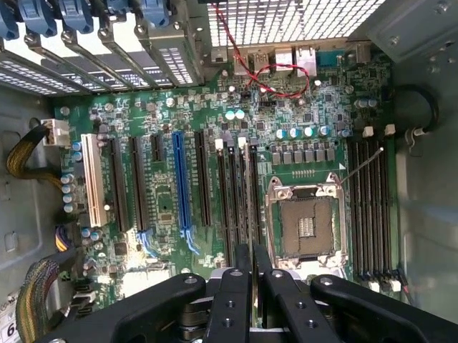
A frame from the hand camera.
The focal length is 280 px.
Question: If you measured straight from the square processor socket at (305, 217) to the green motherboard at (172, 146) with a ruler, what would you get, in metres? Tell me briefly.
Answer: roughly 0.147 meters

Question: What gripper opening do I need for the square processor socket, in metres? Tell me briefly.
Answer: 0.048 meters

